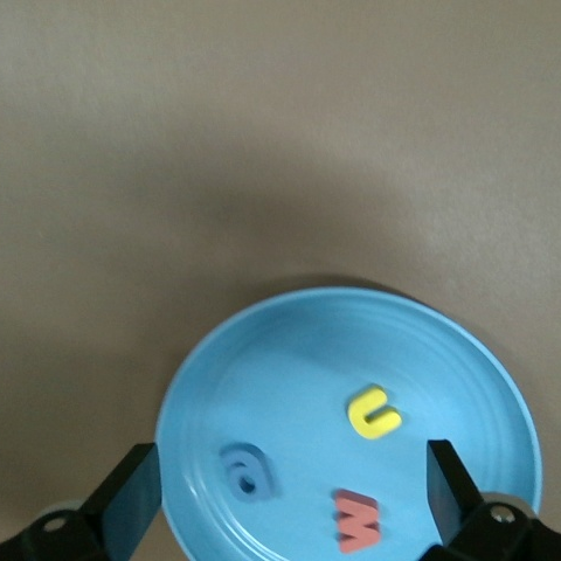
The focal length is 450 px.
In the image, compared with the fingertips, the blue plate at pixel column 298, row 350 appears higher.
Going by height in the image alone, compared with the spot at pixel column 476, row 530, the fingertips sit higher.
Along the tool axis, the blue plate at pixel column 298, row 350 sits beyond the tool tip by 3 inches.
